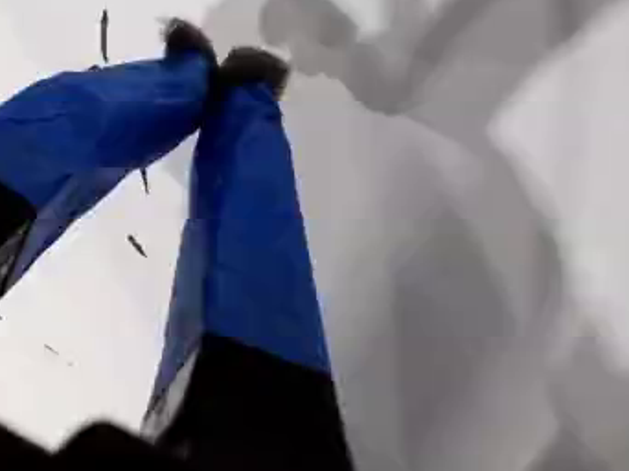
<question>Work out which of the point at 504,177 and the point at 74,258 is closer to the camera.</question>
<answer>The point at 504,177</answer>
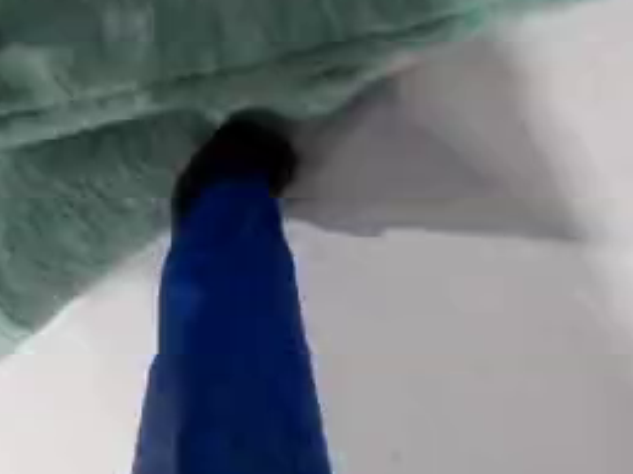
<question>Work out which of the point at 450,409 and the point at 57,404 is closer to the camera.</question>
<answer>The point at 450,409</answer>
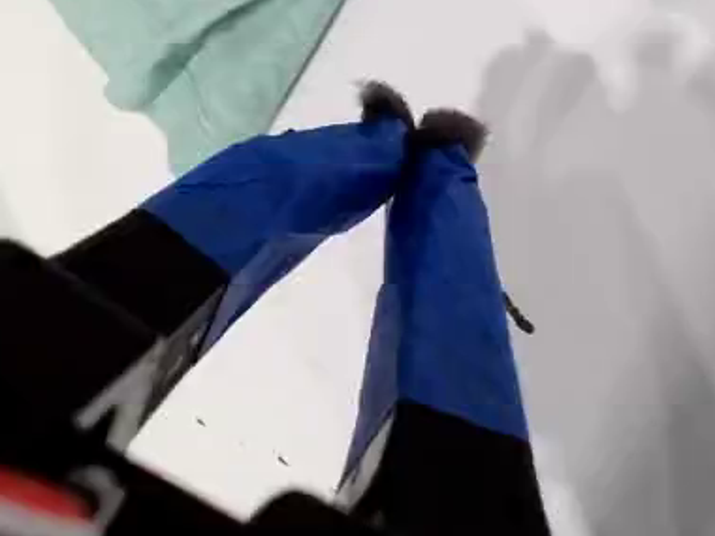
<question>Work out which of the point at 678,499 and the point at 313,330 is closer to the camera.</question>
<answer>The point at 678,499</answer>
